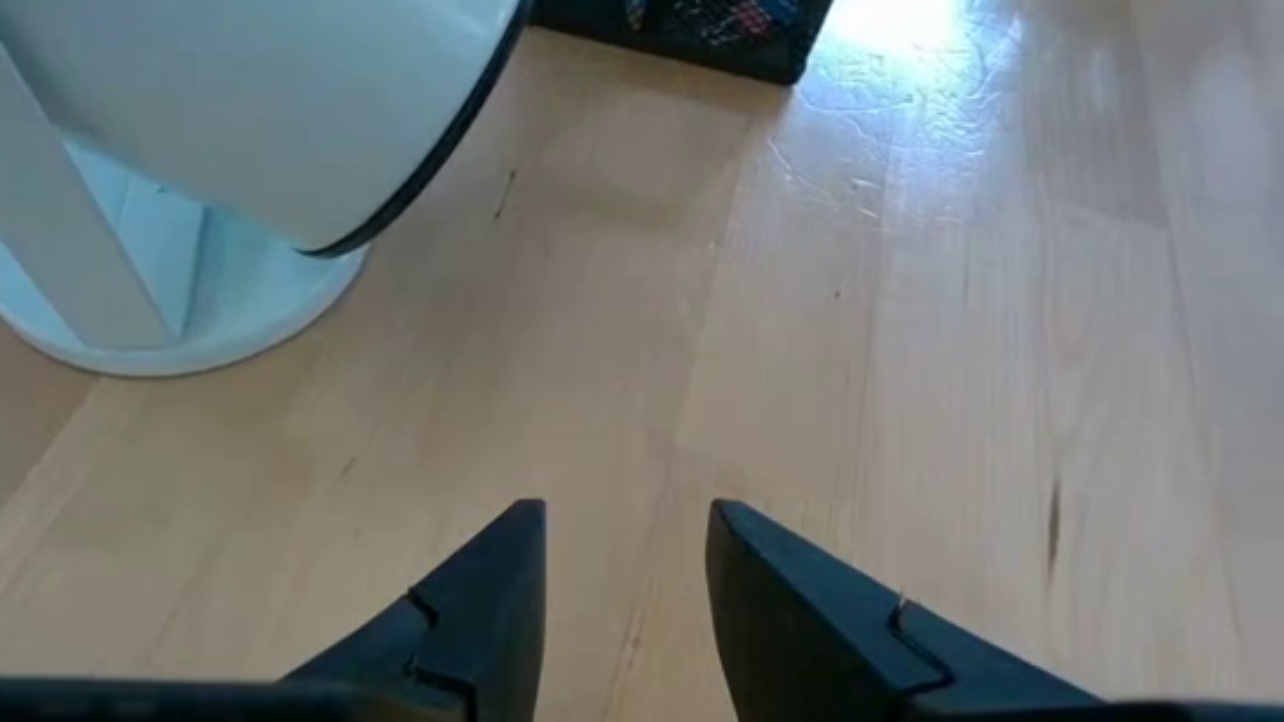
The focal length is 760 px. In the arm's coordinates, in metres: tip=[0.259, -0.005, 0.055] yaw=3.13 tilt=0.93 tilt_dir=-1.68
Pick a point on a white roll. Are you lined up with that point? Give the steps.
White roll: at (233, 118)
Where the gripper would land if lowered vertically: (552, 654)
Gap right in the image ≈ -0.065 m
Gap up in the image ≈ 0.068 m
Image right, in the arm's axes = (cos(yaw), sin(yaw)) = (cos(3.13), sin(3.13)) = (-1.000, 0.012)
Image up, in the arm's axes = (-sin(yaw), cos(yaw)) = (-0.012, -1.000)
Move = gap right * image right + gap up * image up = -0.065 * (-1.000, 0.012) + 0.068 * (-0.012, -1.000) = (0.064, -0.069) m
Goal = tip + move = (0.259, -0.005) + (0.064, -0.069) = (0.323, -0.074) m
Length of the move = sqrt(0.064^2 + (-0.069)^2) = 0.094 m
Lined up (within 0.02 m)? 0.094 >= 0.02, so no
